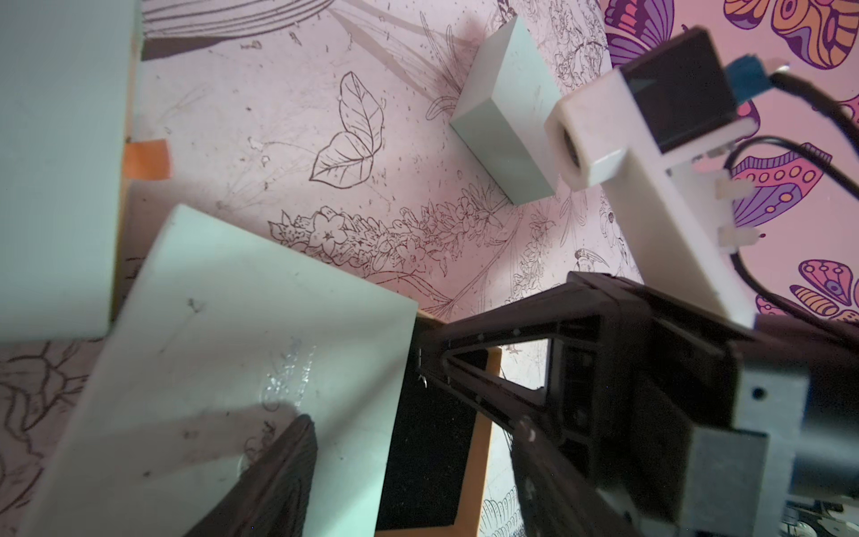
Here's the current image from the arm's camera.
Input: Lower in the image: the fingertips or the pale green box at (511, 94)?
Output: the fingertips
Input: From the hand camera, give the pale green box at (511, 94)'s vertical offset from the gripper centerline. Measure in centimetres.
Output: up: 9.2 centimeters
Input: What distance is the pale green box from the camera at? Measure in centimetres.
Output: 20.3 centimeters
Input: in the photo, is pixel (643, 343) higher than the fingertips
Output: yes
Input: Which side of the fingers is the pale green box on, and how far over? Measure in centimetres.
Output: right: 6.6 centimeters
